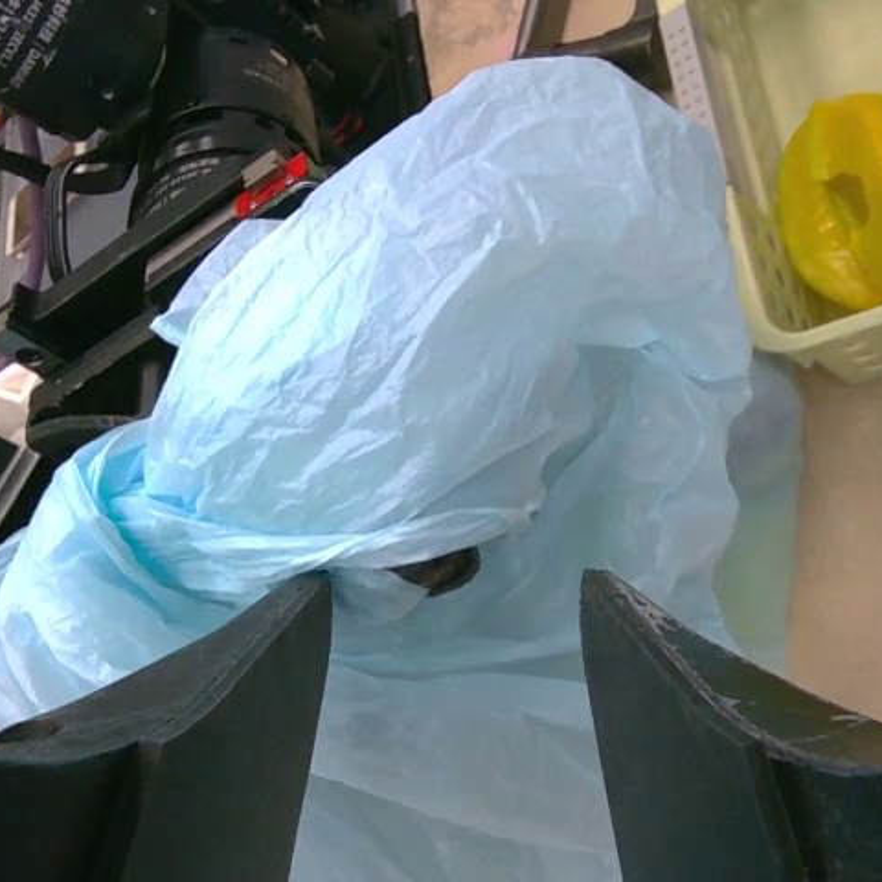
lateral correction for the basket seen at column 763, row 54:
right 5.4 in
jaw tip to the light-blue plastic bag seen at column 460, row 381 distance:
1.6 in
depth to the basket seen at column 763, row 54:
13.9 in
